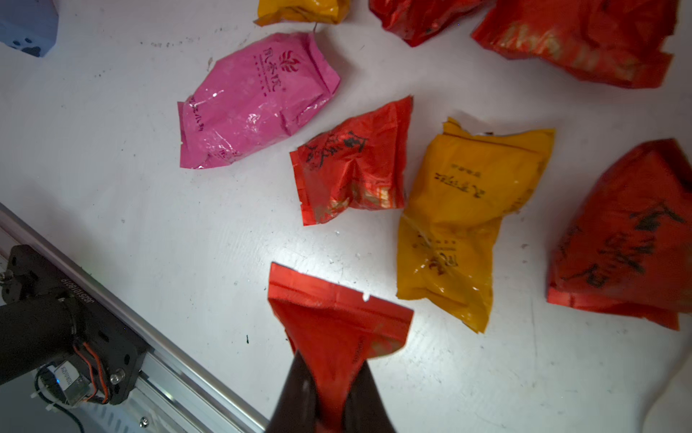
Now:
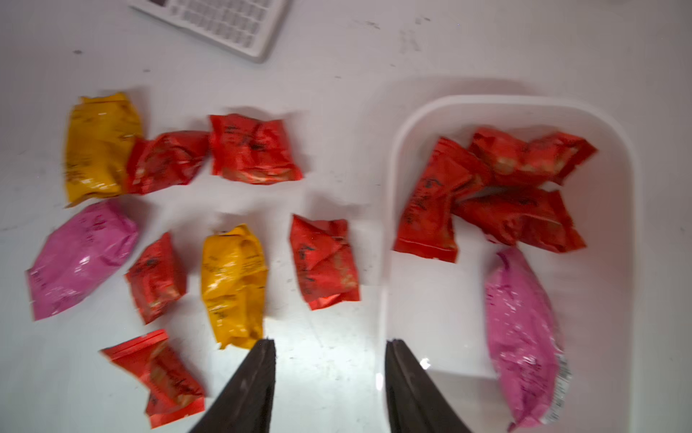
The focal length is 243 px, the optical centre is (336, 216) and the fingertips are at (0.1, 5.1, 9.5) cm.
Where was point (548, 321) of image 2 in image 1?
out of view
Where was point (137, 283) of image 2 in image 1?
[322, 167]
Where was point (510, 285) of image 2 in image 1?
out of view
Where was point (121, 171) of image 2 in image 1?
out of view
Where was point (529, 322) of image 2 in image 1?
out of view
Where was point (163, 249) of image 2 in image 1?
[382, 129]
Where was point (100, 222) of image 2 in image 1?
[292, 60]
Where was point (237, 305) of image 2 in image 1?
[469, 253]
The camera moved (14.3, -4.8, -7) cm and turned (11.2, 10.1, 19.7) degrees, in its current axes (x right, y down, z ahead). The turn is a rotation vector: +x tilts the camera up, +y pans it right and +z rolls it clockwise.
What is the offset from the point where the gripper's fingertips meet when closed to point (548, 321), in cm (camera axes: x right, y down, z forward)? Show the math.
Match in image 1: out of view, so can't triangulate
Depth ≈ 18.5 cm
Right of the camera ≈ 16.2 cm
Down from the camera ≈ 7.5 cm
From the fingertips = (right, down, depth) − fingertips = (16.2, 7.5, 18.5) − (0.1, 5.1, 9.5) = (16.1, 2.4, 9.0) cm
Between the fingers? no
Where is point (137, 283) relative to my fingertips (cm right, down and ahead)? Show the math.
Match in image 1: (322, 167)
Lens distortion: small
With the camera's turn undone = (322, 167) rotated by (-11.2, -10.1, -19.7) degrees = (272, 229)
Parallax in x = 272 − 137 = 135 px
Pixels from centre = 272 − 336 = -64 px
Depth = (focal length × move right − pixels from centre × move ahead) / parallax = (243 × 14.3 − (-64) × (-7)) / 135 = (3474.9 − 448) / 135 = 3026.9 / 135 = 22.4 cm
Right of the camera ≈ -18.4 cm
Down from the camera ≈ 5.7 cm
From the fingertips = (right, down, depth) − fingertips = (-18.4, 5.7, 22.4) − (0.1, 5.1, 9.5) = (-18.5, 0.6, 12.9) cm
Between the fingers? no
